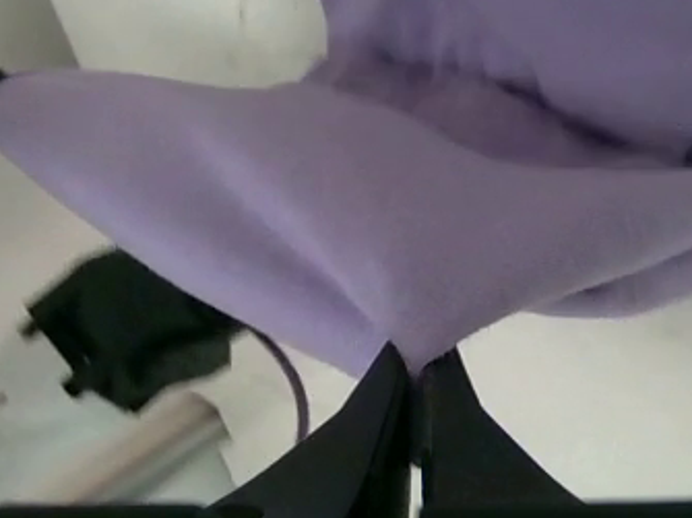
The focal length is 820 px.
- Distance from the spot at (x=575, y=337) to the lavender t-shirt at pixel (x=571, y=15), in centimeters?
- 14.4 centimeters.
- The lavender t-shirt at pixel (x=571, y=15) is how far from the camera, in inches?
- 10.9 inches.
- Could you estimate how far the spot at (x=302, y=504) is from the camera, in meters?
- 0.078 meters.
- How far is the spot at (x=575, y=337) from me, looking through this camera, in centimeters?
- 35.2 centimeters.
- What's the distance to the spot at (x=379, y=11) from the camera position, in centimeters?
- 35.3 centimeters.
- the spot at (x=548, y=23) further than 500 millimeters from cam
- No.
